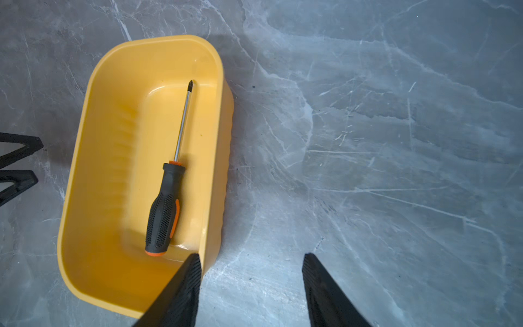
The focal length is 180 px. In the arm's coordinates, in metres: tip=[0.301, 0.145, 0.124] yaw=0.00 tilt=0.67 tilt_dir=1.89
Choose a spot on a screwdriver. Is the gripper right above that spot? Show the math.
Screwdriver: pixel (164, 214)
Going straight down, the gripper lands at: (279, 224)
Offset right in the picture ≈ -0.122 m
Offset up in the picture ≈ 0.012 m
Picture right, in the arm's axes = (cos(yaw), sin(yaw)) = (cos(0.00), sin(0.00)) = (1.000, 0.000)
Picture up, in the arm's axes = (-sin(yaw), cos(yaw)) = (0.000, 1.000)
Move = offset right × picture right + offset up × picture up = -0.122 × (1.000, 0.000) + 0.012 × (0.000, 1.000) = (-0.122, 0.012) m
New position = tip + move = (0.301, 0.145) + (-0.122, 0.012) = (0.179, 0.157) m
Distance to move = √((-0.122)² + 0.012²) = 0.123 m
Lined up (within 0.02 m)? 0.123 ≥ 0.02, so no
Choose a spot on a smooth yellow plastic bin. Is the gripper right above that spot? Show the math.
Smooth yellow plastic bin: pixel (142, 75)
Going straight down, the gripper lands at: (279, 224)
Offset right in the picture ≈ -0.166 m
Offset up in the picture ≈ 0.172 m
Picture right, in the arm's axes = (cos(yaw), sin(yaw)) = (cos(0.00), sin(0.00)) = (1.000, 0.000)
Picture up, in the arm's axes = (-sin(yaw), cos(yaw)) = (0.000, 1.000)
Move = offset right × picture right + offset up × picture up = -0.166 × (1.000, 0.000) + 0.172 × (0.000, 1.000) = (-0.166, 0.172) m
New position = tip + move = (0.301, 0.145) + (-0.166, 0.172) = (0.135, 0.317) m
Distance to move = √((-0.166)² + 0.172²) = 0.239 m
Lined up (within 0.02 m)? 0.239 ≥ 0.02, so no
